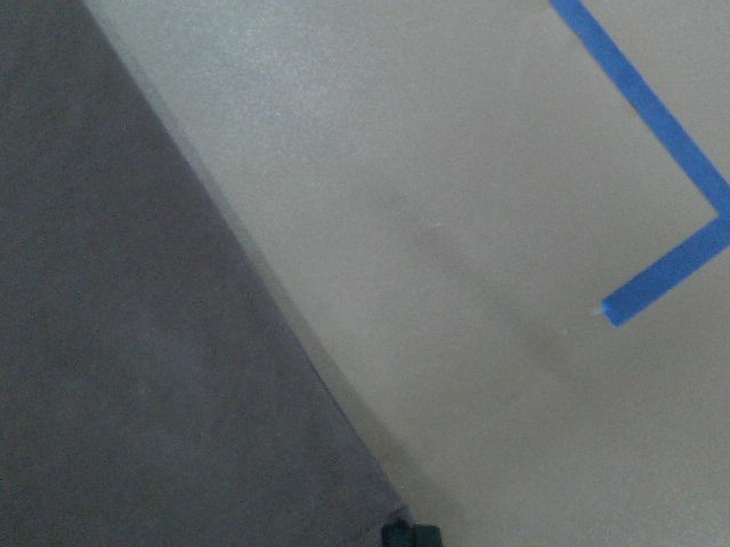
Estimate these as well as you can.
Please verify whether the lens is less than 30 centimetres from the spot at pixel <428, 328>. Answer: Yes
